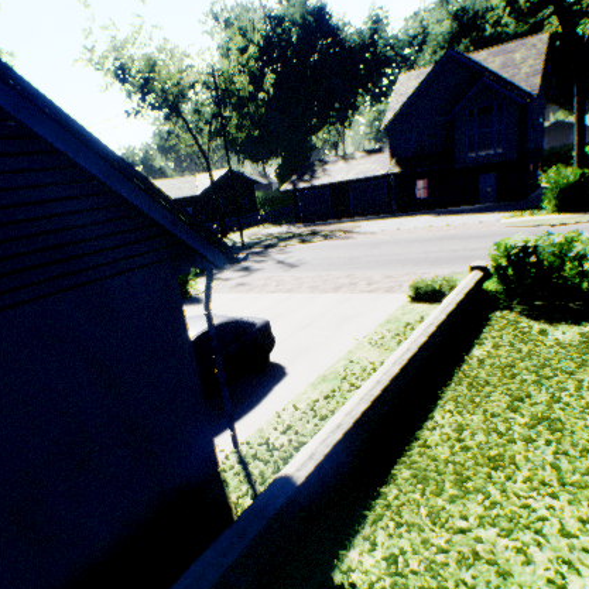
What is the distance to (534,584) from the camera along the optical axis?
4520 mm

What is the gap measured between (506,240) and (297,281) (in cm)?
896

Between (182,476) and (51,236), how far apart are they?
387 cm

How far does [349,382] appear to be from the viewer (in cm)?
977

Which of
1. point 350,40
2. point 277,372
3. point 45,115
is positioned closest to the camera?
point 45,115

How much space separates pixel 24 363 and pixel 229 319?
5.85 meters

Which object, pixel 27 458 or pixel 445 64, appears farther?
pixel 445 64

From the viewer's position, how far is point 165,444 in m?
6.19

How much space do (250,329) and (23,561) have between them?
684cm

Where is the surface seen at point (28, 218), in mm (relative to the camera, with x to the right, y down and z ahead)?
(-2798, -784, 4676)

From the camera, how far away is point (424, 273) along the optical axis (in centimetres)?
1850

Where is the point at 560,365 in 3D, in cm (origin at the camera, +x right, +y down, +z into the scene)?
(523, 147, 933)

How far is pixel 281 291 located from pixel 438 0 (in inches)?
2818

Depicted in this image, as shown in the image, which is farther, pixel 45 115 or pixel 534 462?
pixel 534 462

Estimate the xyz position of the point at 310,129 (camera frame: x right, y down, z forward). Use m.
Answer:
(2.04, -25.23, 75.35)

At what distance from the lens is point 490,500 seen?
5697 mm

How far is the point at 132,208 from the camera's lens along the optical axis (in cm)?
582

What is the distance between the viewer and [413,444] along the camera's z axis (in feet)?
23.4

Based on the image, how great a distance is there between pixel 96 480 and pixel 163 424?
1204 millimetres

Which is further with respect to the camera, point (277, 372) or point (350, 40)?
point (350, 40)

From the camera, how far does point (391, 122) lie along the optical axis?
40019mm

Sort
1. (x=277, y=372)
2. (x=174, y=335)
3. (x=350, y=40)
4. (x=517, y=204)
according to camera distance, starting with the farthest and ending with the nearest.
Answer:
(x=350, y=40) > (x=517, y=204) > (x=277, y=372) > (x=174, y=335)

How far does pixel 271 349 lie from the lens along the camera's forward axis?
37.2 ft
